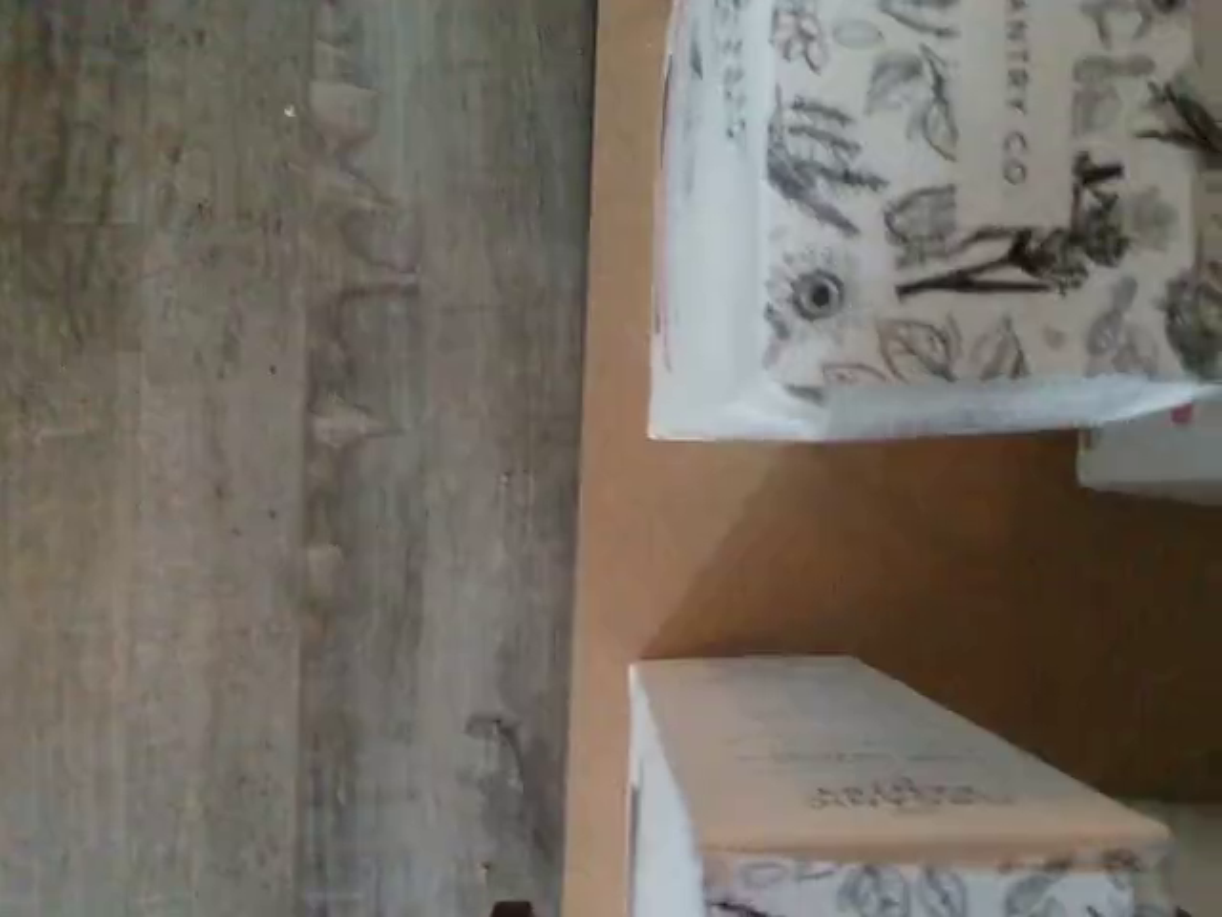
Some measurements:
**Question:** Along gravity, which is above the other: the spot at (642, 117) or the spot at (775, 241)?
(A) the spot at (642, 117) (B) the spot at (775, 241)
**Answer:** (B) the spot at (775, 241)

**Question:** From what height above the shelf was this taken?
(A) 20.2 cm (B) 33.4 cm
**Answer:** (B) 33.4 cm

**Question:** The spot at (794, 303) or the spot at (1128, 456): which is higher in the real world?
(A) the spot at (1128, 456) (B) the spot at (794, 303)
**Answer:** (B) the spot at (794, 303)

